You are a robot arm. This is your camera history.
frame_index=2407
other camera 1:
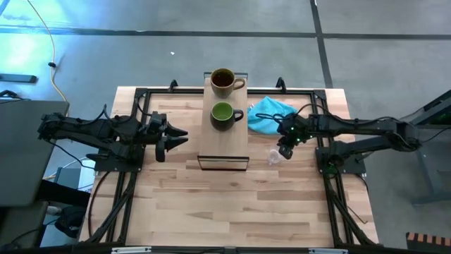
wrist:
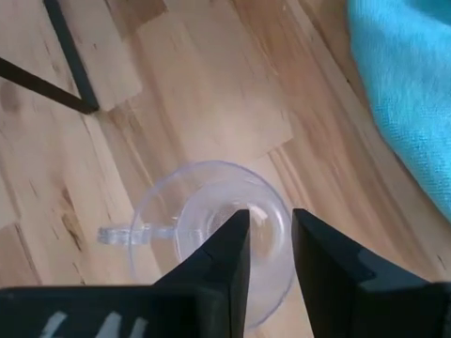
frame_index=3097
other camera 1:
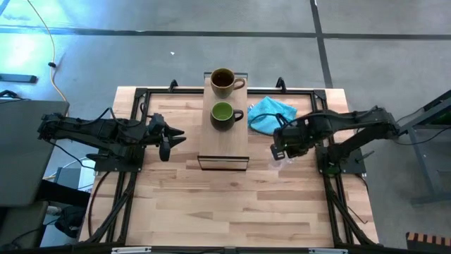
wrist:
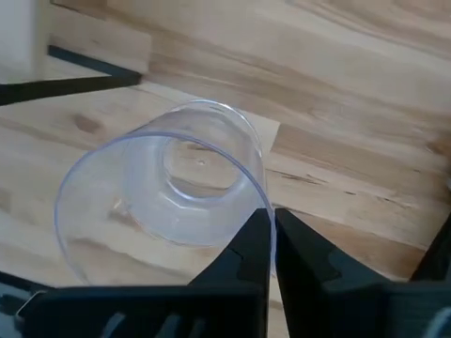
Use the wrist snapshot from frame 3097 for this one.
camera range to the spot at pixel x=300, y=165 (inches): 12.6
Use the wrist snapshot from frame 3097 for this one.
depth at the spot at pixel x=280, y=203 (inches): 13.4
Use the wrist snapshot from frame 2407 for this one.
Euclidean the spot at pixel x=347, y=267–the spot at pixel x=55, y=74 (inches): 10.9
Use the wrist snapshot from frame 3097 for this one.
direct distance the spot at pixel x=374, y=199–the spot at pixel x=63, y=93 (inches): 11.9
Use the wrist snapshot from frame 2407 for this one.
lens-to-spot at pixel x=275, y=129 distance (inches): 8.3
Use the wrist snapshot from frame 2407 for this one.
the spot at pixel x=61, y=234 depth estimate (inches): 9.5
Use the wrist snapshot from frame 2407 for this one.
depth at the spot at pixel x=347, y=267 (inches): 2.5
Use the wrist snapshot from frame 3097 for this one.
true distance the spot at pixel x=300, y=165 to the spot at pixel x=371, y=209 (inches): 3.7
